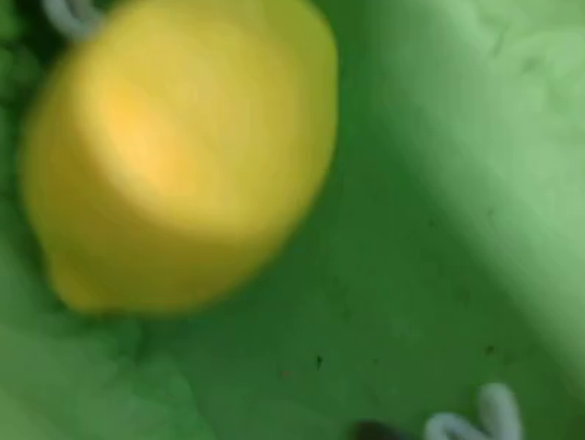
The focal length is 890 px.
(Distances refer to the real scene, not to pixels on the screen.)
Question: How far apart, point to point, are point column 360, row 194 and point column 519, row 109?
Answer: 5.1 centimeters

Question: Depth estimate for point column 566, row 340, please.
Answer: 26.9 centimeters

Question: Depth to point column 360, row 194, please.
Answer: 26.8 centimeters

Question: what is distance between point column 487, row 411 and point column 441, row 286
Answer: 3.9 centimeters

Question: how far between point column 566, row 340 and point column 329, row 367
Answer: 7.0 centimeters

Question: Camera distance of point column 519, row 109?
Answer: 26.5 centimeters

